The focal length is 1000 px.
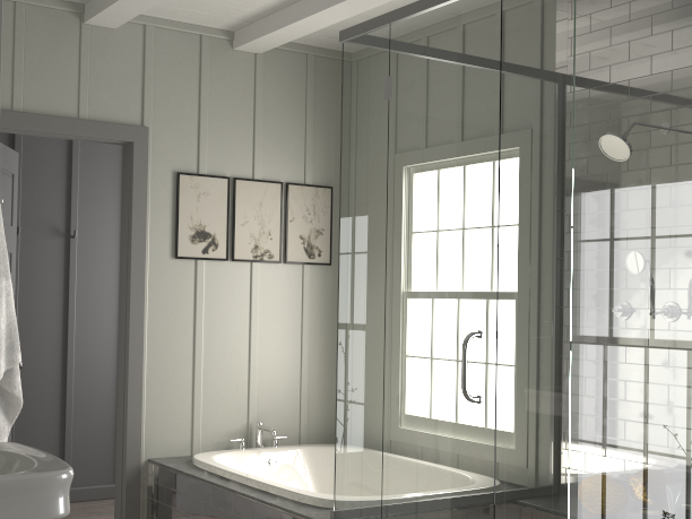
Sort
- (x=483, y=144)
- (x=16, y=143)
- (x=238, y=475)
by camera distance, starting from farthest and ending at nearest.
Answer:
(x=16, y=143)
(x=238, y=475)
(x=483, y=144)

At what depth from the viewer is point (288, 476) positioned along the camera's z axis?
5345mm

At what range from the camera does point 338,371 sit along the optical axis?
3839 mm

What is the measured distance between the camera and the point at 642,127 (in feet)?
10.0

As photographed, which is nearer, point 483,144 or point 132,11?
point 483,144

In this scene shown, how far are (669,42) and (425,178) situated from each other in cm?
89

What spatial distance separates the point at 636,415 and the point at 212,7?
312 centimetres

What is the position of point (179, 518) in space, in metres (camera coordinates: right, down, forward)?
(-0.82, 1.27, 4.85)

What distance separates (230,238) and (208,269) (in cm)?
22

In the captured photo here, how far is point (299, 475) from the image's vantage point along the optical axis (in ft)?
17.7

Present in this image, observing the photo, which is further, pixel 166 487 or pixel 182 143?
pixel 182 143

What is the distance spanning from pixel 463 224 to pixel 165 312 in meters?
2.43

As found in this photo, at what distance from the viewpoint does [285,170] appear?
5.70 meters

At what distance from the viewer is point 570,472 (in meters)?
2.85

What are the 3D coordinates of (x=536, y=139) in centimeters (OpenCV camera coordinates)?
(57, -36, 301)

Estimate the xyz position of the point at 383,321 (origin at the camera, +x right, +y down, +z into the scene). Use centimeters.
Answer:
(14, 23, 361)

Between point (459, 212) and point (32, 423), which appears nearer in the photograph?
point (459, 212)

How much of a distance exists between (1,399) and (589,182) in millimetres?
2472

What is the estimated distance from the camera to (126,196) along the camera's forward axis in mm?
5197

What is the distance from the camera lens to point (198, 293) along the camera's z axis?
5360 millimetres

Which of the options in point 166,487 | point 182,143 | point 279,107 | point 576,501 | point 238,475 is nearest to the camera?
point 576,501

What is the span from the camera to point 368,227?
146 inches

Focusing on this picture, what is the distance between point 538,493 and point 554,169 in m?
0.95
